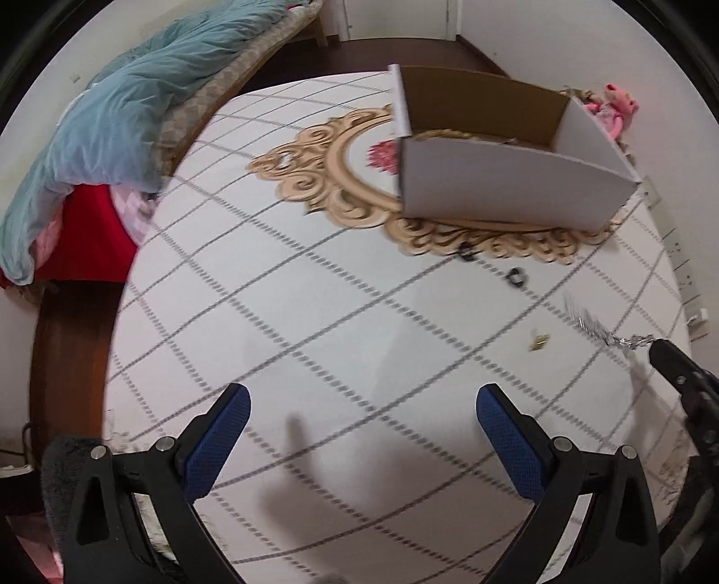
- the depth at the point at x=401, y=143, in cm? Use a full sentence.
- The distance between the lens and the point at x=401, y=143 is 12.3 centimeters.
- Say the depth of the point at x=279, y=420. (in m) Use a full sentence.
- Looking through the camera, the point at x=279, y=420 is about 0.144 meters away.
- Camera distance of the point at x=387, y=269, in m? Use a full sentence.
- In this image, the depth of the point at x=387, y=269 is roughly 0.171 meters.
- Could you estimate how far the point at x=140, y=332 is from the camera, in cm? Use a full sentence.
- The point at x=140, y=332 appears at a camera distance of 17.3 centimeters.
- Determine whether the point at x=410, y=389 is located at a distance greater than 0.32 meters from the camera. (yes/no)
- No
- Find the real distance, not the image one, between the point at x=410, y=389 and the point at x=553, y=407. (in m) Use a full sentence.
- A straight line from the point at x=410, y=389 to the point at x=553, y=407 would be 0.092 meters long.
